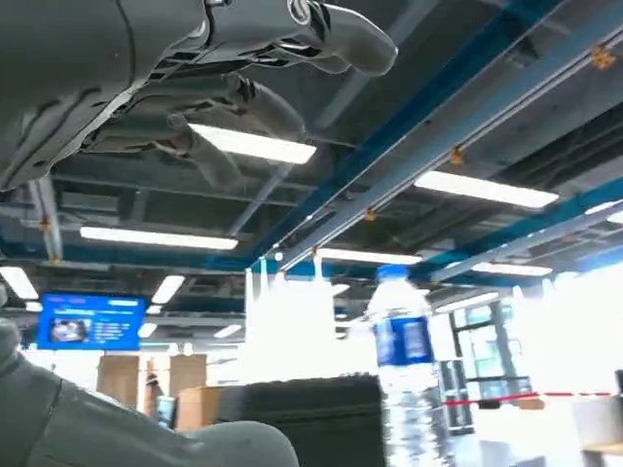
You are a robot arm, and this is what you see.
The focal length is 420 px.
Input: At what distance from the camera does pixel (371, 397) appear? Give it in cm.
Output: The depth is 50.2 centimeters.
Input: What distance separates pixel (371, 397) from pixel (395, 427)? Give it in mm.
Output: I'd say 85 millimeters.
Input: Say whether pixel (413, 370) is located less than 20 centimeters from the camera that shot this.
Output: no
